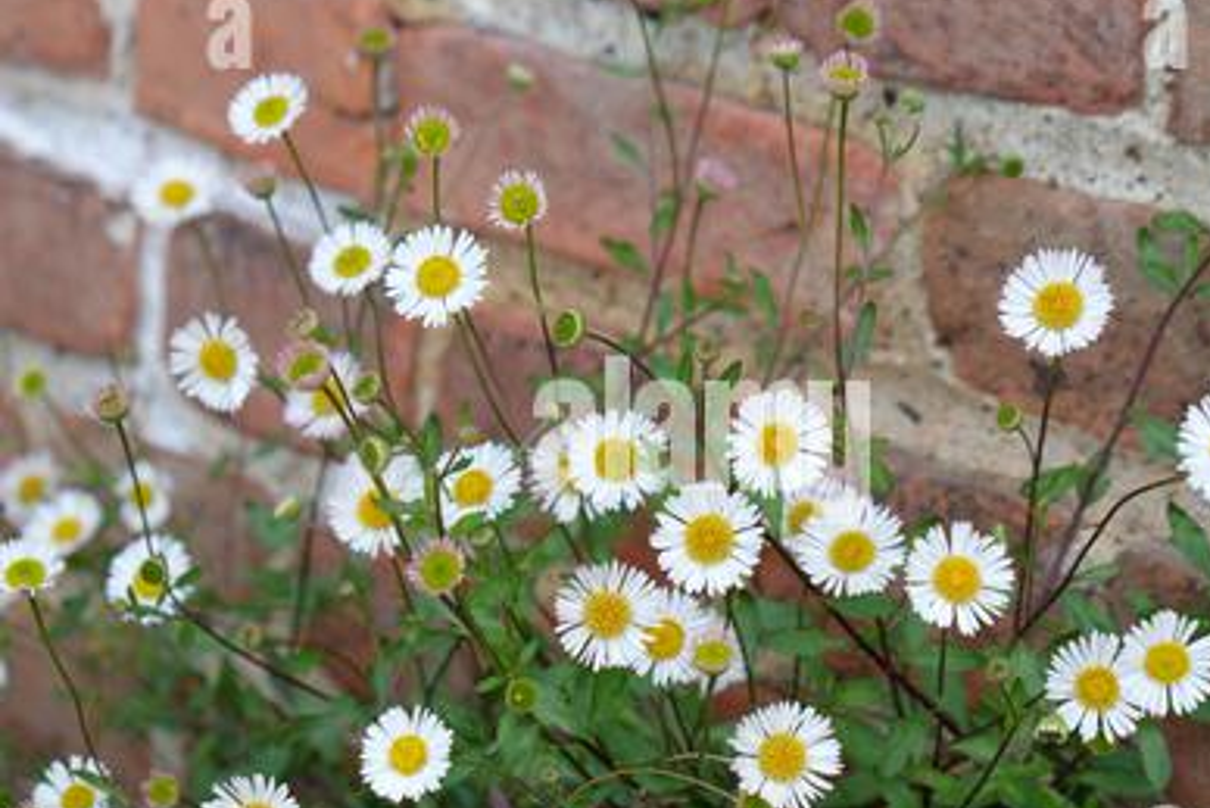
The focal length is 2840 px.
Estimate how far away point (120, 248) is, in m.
0.675
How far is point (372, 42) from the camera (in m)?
0.603
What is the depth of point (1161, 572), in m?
0.555
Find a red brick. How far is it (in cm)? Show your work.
Pixel: (587, 151)
Endpoints: (400, 82), (868, 201)
Span in pixels = √((868 − 400)² + (201 − 82)²) = 483 px
Actual span ≈ 10.3 cm
Distance = focal length × actual span ÷ span in pixels = 2840 × 10.3 ÷ 483 = 60.6 cm
